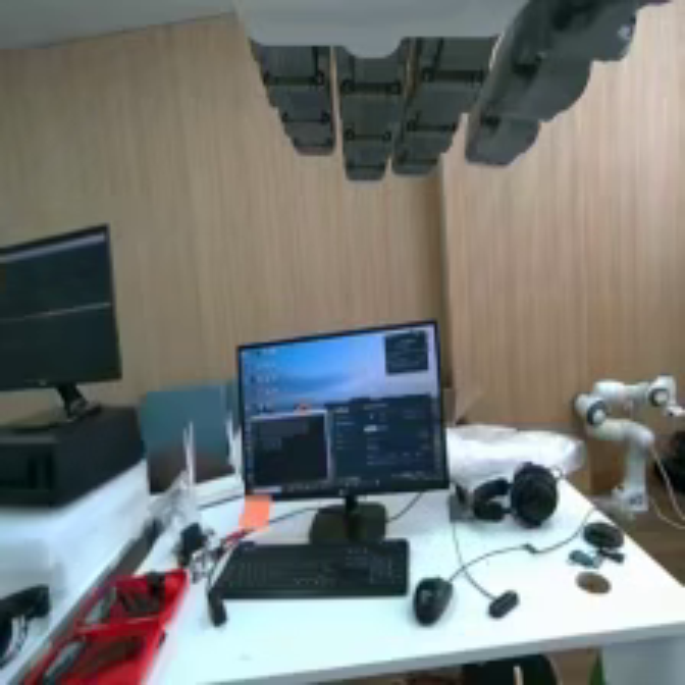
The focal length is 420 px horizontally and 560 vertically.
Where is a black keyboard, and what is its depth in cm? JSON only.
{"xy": [347, 570], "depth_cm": 93.1}
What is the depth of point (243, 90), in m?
2.526
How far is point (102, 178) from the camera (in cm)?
257.5
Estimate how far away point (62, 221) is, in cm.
259.0
